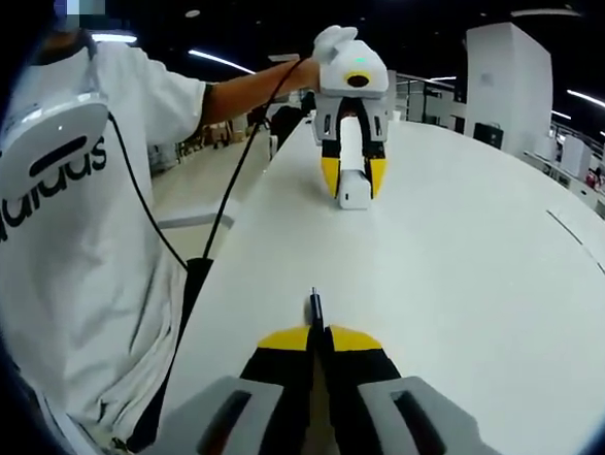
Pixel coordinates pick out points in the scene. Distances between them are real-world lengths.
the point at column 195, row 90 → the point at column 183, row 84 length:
27 mm
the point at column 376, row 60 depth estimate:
164 mm
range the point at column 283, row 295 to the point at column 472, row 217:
263 mm
